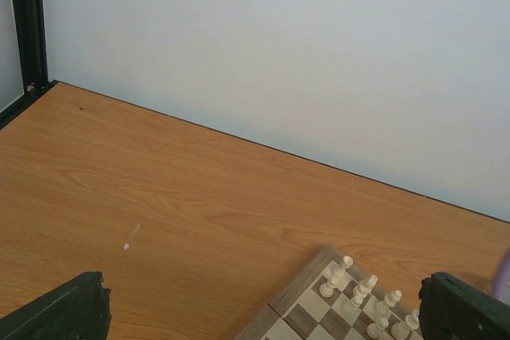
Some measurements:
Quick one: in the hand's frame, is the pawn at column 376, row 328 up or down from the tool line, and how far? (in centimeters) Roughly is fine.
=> 26 down
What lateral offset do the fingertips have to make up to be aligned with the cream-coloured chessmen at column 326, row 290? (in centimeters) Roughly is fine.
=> 7 right
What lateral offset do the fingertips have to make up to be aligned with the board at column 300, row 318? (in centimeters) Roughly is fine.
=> 4 right
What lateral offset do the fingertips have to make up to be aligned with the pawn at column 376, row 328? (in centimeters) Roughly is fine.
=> 13 right
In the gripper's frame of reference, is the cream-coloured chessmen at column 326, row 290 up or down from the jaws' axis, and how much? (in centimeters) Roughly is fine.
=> 24 down
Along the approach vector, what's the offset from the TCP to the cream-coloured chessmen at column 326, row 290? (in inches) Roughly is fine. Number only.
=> 10
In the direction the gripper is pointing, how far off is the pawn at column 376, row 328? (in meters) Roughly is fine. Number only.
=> 0.21
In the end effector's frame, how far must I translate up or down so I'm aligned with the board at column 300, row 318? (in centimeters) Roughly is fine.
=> 24 down
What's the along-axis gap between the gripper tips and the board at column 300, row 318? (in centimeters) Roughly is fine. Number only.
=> 21
